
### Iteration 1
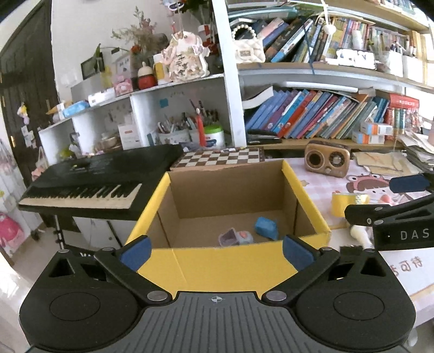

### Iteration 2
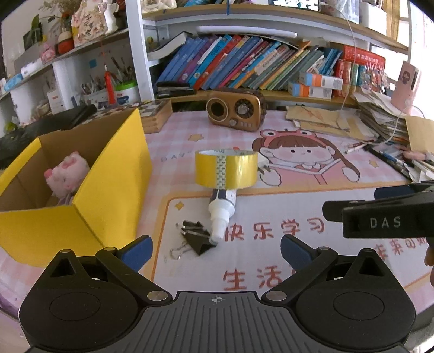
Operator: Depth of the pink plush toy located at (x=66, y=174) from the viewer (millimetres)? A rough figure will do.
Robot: The depth is 236mm.
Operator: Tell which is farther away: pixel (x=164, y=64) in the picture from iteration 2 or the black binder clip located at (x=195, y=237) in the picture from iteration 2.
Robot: Looks like pixel (x=164, y=64) in the picture from iteration 2.
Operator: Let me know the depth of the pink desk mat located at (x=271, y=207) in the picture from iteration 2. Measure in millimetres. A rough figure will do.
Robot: I'd estimate 271mm.
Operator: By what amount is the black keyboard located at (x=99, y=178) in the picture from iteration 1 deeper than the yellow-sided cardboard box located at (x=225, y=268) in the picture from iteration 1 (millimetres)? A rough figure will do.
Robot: It's 437mm deeper.
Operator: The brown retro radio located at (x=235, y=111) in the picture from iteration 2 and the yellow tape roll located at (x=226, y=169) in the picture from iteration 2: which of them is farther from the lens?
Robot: That's the brown retro radio.
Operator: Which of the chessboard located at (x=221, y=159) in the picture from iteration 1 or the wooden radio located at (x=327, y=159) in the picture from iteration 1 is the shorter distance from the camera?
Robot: Pretty sure it's the wooden radio.
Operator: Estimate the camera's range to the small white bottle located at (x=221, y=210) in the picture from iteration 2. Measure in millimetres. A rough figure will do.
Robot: Roughly 234mm.
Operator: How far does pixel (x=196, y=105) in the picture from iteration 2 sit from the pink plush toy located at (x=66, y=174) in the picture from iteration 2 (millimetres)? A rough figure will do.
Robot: About 467mm apart.
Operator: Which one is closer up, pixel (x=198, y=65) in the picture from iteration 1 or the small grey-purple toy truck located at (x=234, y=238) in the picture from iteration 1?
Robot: The small grey-purple toy truck located at (x=234, y=238) in the picture from iteration 1 is closest.
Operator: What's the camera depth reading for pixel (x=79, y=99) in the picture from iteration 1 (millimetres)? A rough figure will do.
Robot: Close to 902mm.
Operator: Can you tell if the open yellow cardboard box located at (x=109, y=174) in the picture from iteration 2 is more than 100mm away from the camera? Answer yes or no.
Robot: Yes
